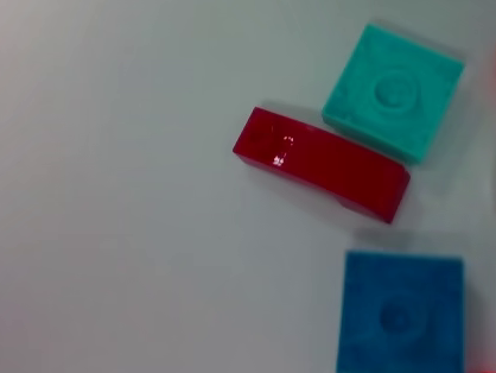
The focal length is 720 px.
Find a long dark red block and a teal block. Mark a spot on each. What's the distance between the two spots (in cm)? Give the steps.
Long dark red block: pixel (367, 183), depth ~ 19.8 cm
Teal block: pixel (388, 101), depth ~ 20.6 cm
Difference across the image ~ 2.3 cm
Depth difference = 20.6 - 19.8 = 0.8 cm
Distance = sqrt(difference across the image**2 + depth difference**2) = sqrt(2.3**2 + 0.8**2) = 2.4 cm
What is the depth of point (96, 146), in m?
0.21
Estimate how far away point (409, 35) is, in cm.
22.3
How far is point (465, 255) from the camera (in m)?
0.20
